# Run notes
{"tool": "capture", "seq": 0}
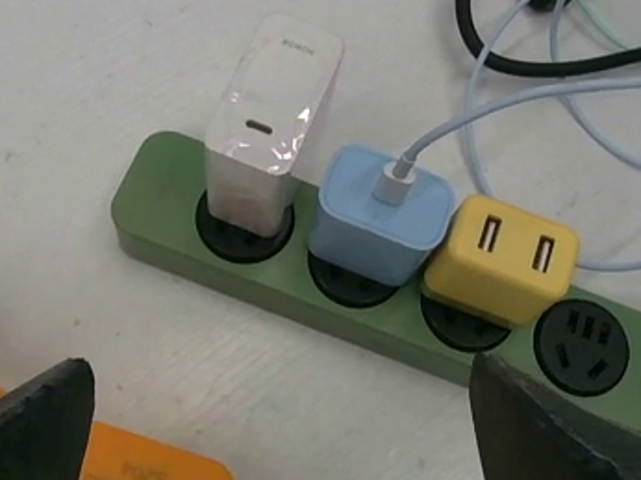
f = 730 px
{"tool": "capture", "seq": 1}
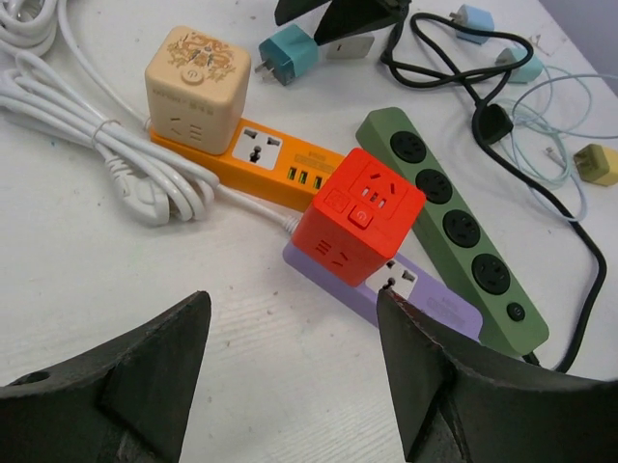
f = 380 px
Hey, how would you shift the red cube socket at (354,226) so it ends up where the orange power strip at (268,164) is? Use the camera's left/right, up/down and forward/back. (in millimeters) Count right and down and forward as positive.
(-59, -50, +73)
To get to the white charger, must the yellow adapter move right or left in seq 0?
left
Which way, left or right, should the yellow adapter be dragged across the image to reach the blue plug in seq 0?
left
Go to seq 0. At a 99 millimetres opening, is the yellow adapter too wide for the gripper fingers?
no
